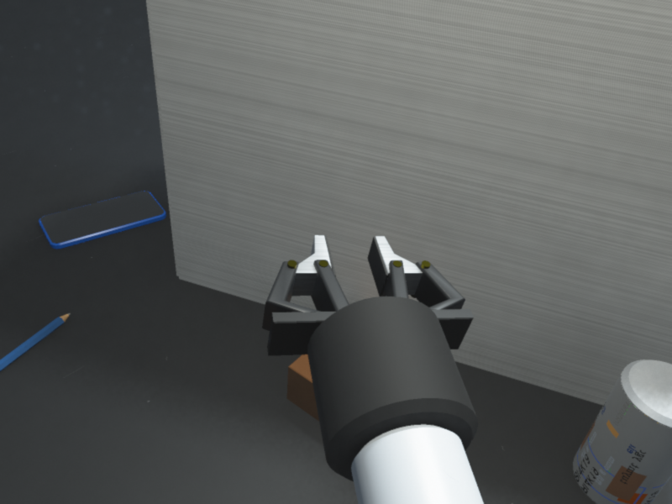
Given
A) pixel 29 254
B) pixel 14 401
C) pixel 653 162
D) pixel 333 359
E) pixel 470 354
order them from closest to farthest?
1. pixel 333 359
2. pixel 653 162
3. pixel 14 401
4. pixel 470 354
5. pixel 29 254

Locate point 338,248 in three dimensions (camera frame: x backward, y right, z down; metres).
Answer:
(-0.573, 0.003, -0.004)

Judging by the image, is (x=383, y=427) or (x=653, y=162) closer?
(x=383, y=427)

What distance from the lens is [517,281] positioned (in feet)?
1.734

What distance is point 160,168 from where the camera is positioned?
86.4cm

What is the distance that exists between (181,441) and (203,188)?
24.0cm

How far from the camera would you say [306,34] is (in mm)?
463

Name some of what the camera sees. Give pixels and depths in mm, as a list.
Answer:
- phone (101,219): 739 mm

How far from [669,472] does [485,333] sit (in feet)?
0.619

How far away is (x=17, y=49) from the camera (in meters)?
1.183

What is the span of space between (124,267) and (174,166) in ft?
0.547

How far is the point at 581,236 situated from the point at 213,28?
348 millimetres

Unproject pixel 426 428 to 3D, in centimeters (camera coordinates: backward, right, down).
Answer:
(-20.9, 3.2, 6.3)

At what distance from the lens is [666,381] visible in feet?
1.453

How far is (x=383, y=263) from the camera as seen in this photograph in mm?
291

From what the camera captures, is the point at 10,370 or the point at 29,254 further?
the point at 29,254

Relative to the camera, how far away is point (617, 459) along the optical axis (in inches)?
17.91

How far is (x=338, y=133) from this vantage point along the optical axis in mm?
502
